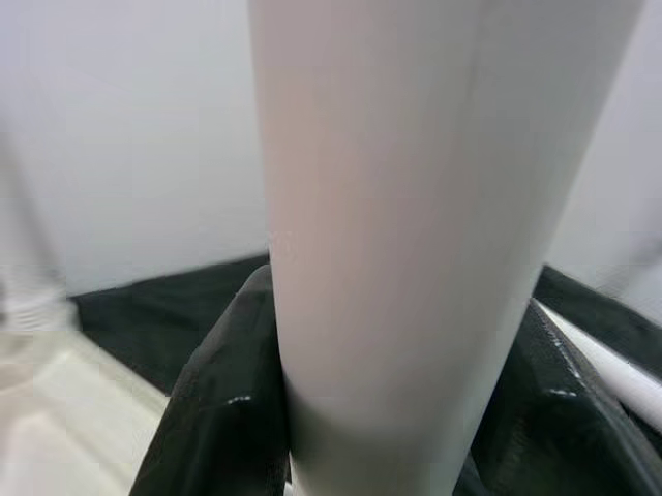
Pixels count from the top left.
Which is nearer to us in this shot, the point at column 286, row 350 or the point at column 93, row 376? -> point at column 286, row 350
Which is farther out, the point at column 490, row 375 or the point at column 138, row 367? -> point at column 138, row 367
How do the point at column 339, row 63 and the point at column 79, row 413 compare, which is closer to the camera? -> point at column 339, row 63
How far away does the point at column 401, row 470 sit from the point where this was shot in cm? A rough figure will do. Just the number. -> 6
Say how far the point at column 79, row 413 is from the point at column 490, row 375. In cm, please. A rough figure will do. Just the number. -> 42
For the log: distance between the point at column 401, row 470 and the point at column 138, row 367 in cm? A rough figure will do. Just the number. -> 43
